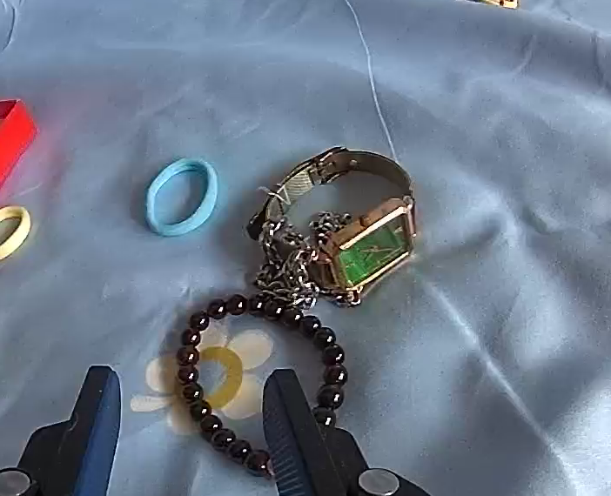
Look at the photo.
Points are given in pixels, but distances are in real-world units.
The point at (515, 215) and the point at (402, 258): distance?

~4.7 centimetres.

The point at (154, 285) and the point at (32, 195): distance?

~12.0 centimetres.

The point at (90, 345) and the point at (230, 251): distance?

~6.7 centimetres.

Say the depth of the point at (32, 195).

~27.2 centimetres.

